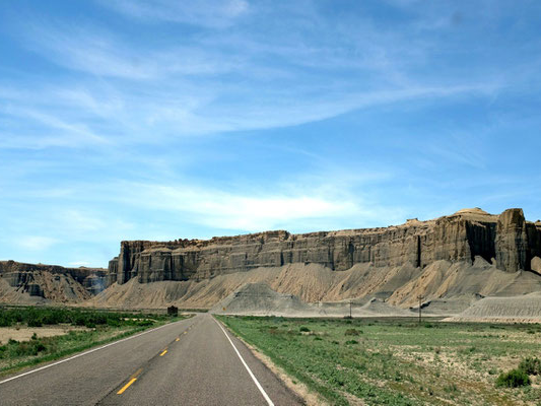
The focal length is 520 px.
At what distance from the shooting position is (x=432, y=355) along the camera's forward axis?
28918mm

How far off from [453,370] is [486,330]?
133ft

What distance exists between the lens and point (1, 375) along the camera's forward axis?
55.2ft

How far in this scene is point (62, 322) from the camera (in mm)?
65912

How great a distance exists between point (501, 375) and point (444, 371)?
3113mm

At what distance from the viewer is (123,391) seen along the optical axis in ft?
43.9

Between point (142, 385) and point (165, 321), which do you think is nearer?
point (142, 385)

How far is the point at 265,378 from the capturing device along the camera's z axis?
637 inches

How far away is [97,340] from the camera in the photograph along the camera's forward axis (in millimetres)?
33970

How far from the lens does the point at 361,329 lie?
58.3m

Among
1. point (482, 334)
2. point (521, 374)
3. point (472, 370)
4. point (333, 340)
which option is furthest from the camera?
point (482, 334)

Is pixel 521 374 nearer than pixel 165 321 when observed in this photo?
Yes

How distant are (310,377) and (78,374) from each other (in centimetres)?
745

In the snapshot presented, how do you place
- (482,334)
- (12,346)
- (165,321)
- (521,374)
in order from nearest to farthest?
(521,374) < (12,346) < (482,334) < (165,321)

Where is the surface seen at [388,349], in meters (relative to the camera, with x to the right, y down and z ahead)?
(7.27, 9.07, 32.28)

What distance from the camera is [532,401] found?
1615 centimetres

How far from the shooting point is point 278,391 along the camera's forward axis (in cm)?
1378

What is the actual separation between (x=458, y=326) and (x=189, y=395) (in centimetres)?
6275

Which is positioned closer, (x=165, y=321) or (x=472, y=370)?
(x=472, y=370)

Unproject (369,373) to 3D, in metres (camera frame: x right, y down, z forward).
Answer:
(3.77, 6.44, 19.79)

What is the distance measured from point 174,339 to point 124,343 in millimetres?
3869

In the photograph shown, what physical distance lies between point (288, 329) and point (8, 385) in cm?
4413

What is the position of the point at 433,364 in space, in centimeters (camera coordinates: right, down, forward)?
(771, 765, 2465)
